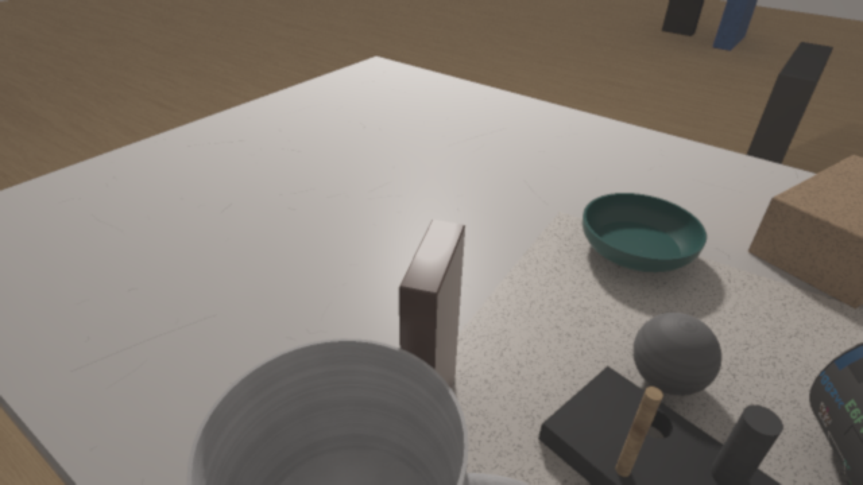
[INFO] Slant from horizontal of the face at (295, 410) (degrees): 86
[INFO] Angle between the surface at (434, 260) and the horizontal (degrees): 0
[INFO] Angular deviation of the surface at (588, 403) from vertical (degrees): 90
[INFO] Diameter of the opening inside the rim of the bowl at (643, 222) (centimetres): 7.9
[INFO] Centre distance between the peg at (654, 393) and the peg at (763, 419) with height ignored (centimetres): 4.6
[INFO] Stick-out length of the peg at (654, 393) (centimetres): 5.3
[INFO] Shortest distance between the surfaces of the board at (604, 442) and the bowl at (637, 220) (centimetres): 8.9
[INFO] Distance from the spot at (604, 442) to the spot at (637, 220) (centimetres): 21.0
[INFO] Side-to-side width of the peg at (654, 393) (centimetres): 0.6
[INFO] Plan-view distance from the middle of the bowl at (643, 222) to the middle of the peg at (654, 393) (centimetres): 19.0
